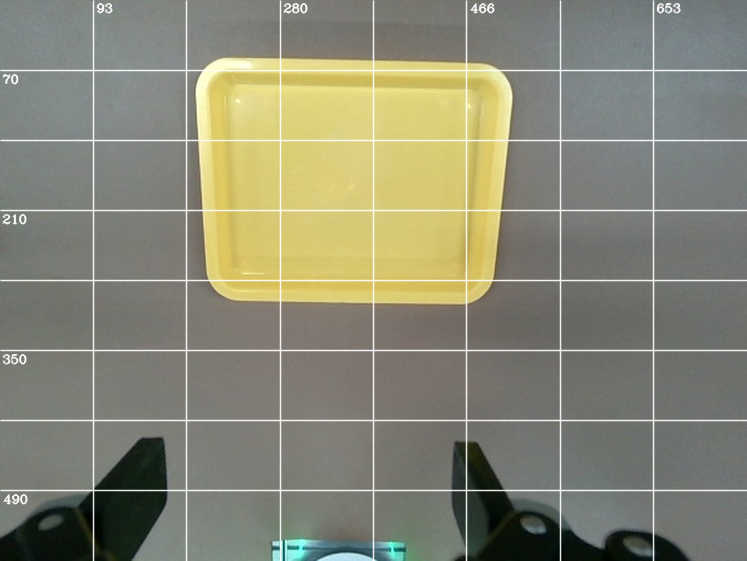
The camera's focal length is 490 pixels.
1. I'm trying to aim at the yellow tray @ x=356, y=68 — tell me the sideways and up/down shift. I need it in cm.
That's 2.5 centimeters to the right and 23.1 centimeters up.
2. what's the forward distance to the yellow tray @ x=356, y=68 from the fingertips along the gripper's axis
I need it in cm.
About 37.7 centimeters, forward only.
